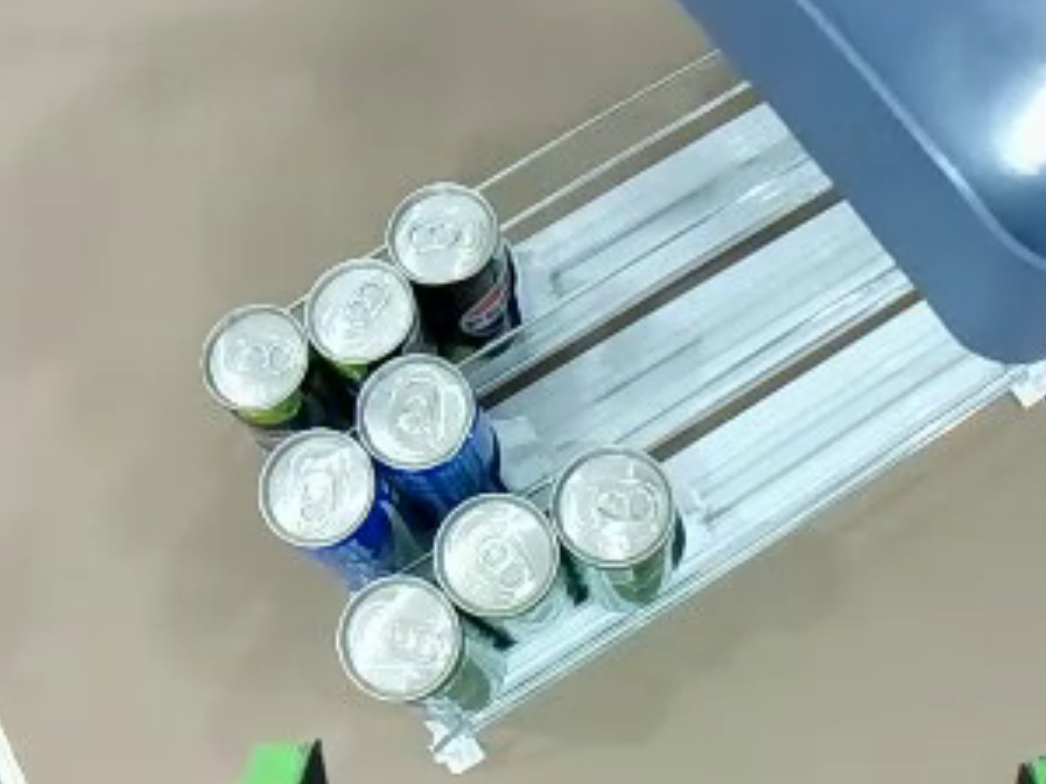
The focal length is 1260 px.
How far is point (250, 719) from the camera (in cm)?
63.9
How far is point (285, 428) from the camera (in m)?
0.586
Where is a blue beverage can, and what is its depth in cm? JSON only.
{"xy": [425, 425], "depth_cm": 53.2}
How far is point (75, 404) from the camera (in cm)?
69.1
